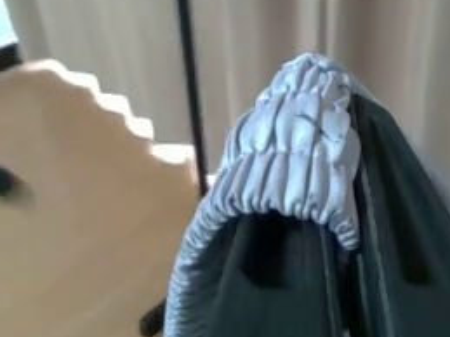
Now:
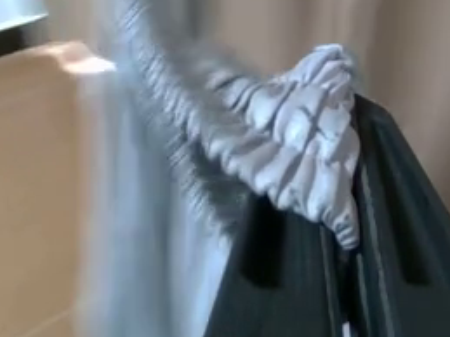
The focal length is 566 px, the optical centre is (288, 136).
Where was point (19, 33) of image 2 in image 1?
[16, 49]
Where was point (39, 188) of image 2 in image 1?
[41, 200]
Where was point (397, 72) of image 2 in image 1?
[381, 57]
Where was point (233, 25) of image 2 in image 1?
[221, 25]
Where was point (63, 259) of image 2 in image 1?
[71, 266]
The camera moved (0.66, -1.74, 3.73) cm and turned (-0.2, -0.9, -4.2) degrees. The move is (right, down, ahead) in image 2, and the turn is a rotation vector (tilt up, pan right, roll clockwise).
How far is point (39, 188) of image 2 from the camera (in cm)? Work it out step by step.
Match in image 1: (41, 200)
Lens distortion: small
Corrected for the turn = (41, 200) rotated by (0.2, 0.9, 4.2) degrees = (48, 180)
Parallax in x = 48 - 39 = 9 px, too small to triangulate
Depth ≈ 136.5 cm
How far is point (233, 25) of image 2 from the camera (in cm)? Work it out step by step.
Match in image 1: (221, 25)
Lens distortion: small
Corrected for the turn = (221, 25) rotated by (0.2, 0.9, 4.2) degrees = (238, 19)
Parallax in y = 19 - 25 = -6 px, too small to triangulate
Depth ≈ 100.6 cm
